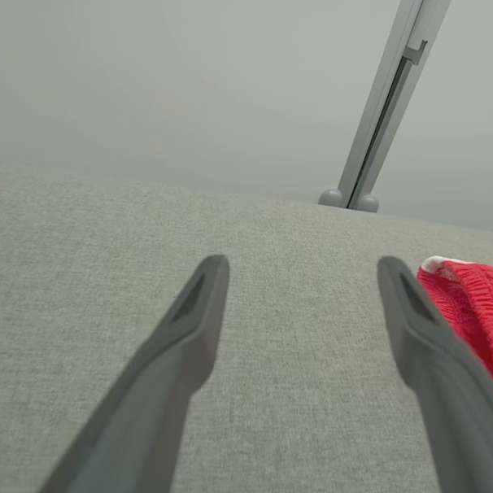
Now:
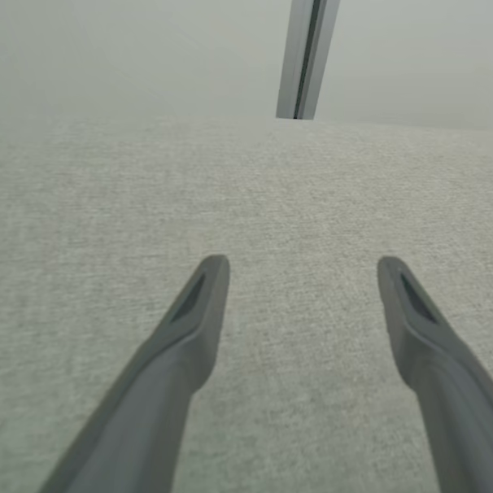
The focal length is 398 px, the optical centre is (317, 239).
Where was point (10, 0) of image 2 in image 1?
[144, 77]
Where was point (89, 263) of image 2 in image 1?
[233, 341]
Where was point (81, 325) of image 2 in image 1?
[234, 388]
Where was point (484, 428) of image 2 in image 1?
on the gripper
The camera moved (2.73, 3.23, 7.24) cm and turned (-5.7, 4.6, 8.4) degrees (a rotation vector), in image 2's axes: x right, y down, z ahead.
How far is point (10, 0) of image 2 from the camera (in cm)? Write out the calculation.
Match in image 1: (144, 77)
Lens distortion: too large to triangulate
Estimated depth ~ 42.5 cm
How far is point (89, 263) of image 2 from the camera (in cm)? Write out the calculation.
Match in image 1: (233, 341)
Lens distortion: small
Without the rotation = (233, 341) rotated by (5.7, -4.6, -8.4) degrees = (214, 315)
Disparity in x = 214 - 89 = 125 px
Pixels from centre = 214 - 317 = -103 px
Depth = (focal length * move right - pixels from centre * move ahead) / disparity = (398 * 2.73 - (-103) * 7.24) / 125 = (1086.54 - (-745.72)) / 125 = 1832.26 / 125 = 14.7 cm
